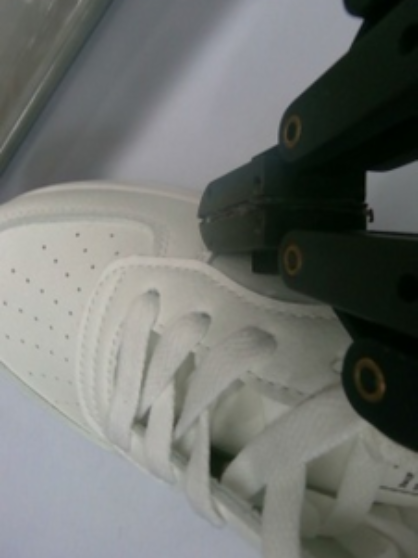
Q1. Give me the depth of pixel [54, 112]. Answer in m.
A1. 0.173

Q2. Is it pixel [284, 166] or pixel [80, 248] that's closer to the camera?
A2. pixel [284, 166]

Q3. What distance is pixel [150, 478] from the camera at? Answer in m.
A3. 0.194

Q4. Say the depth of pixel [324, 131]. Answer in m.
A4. 0.061

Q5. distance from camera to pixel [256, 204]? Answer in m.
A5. 0.081

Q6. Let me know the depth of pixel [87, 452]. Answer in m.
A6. 0.202

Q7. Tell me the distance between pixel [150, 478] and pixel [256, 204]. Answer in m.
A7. 0.165

